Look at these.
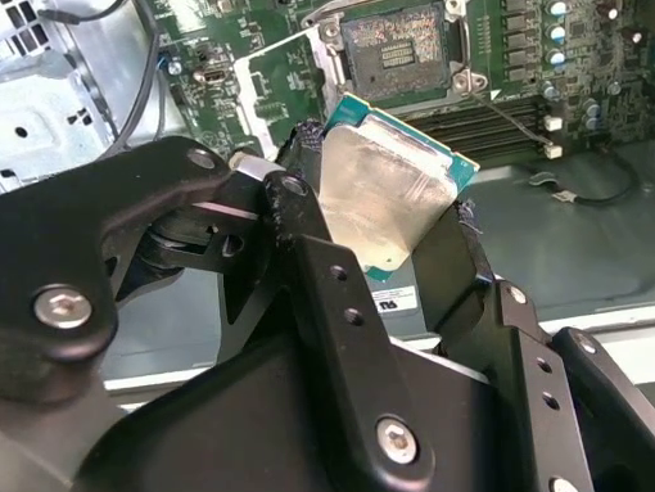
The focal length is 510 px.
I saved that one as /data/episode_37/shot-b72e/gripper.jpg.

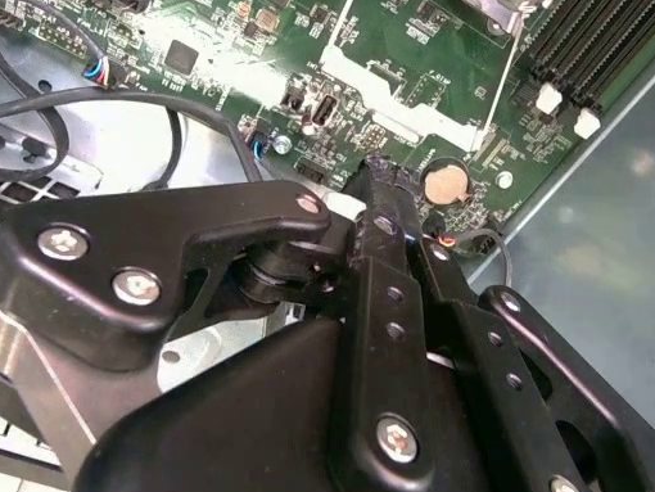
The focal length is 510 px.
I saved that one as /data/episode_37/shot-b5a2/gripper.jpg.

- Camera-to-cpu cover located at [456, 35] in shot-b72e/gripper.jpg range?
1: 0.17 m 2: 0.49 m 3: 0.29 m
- 3
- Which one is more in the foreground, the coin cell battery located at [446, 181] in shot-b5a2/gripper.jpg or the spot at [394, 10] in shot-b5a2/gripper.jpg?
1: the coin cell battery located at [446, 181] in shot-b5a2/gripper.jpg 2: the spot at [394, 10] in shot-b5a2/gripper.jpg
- 2
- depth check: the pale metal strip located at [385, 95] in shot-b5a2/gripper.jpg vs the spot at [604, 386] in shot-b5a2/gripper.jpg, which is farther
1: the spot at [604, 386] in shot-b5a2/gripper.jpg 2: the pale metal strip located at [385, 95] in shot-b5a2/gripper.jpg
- 2
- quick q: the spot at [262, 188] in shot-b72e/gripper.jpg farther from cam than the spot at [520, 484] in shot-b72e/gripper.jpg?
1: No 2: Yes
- 2
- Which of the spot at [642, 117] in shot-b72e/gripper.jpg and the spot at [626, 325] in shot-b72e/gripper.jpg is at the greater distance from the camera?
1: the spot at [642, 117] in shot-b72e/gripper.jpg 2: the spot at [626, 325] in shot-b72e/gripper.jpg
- 1
